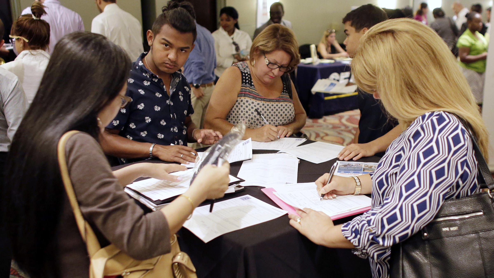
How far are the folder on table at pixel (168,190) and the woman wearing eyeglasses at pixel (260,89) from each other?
Around 90.0 centimeters, point to point.
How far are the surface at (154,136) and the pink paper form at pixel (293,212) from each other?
Around 67.1 centimeters, point to point.
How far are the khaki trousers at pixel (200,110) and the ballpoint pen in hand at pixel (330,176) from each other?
Around 194.0 centimeters, point to point.
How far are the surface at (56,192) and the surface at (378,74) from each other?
Around 71.4 centimeters, point to point.
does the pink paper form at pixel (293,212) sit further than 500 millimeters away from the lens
Yes.
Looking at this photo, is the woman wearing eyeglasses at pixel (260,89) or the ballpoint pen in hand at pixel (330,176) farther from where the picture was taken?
I think the woman wearing eyeglasses.
